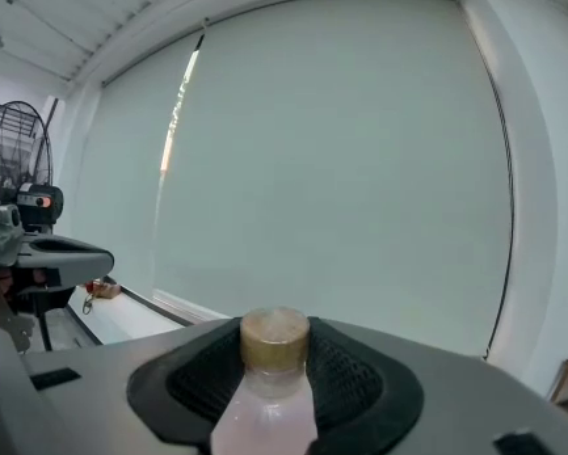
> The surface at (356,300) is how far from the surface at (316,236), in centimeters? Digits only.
29.8
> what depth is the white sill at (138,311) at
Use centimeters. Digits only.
112.1
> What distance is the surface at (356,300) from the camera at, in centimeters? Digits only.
73.1
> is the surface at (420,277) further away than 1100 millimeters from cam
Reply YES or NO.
NO
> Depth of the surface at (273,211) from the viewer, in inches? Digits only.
33.6
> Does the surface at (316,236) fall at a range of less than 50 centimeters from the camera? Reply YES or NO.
NO
